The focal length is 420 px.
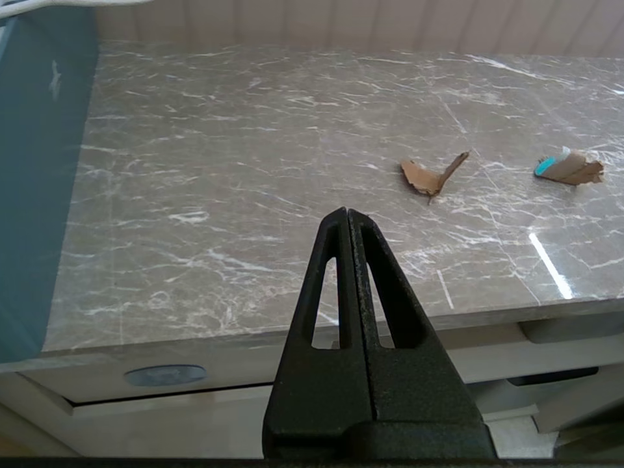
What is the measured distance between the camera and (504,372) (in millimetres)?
860

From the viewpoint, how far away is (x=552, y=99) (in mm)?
718

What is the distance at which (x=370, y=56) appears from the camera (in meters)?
0.729

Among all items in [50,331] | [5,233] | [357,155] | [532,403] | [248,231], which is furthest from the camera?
[532,403]

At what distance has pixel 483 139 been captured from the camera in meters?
0.621

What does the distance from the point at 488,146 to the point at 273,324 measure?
1.373 ft

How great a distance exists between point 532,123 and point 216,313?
0.567m

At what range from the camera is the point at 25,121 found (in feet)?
1.125

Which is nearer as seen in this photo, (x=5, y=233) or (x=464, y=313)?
(x=5, y=233)

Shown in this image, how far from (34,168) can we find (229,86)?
1.096ft

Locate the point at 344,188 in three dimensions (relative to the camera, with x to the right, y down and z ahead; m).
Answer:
(0.039, -0.056, 0.521)

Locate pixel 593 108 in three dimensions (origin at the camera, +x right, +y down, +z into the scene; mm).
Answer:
(479, -214, 715)

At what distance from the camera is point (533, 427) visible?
1.236 meters

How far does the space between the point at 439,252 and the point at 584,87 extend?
1.735ft

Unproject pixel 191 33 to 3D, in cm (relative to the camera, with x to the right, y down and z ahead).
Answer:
(-19.0, -31.5, 66.4)

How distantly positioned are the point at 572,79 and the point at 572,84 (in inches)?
0.78

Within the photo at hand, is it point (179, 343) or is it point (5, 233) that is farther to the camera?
point (179, 343)

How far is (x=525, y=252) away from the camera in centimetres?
49.3

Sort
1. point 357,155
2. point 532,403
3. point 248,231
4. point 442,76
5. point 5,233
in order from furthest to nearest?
point 532,403
point 442,76
point 357,155
point 248,231
point 5,233

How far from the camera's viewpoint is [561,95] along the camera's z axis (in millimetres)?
727

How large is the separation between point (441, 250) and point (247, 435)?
590mm

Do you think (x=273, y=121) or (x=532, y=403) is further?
(x=532, y=403)

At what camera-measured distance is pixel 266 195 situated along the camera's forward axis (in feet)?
1.635
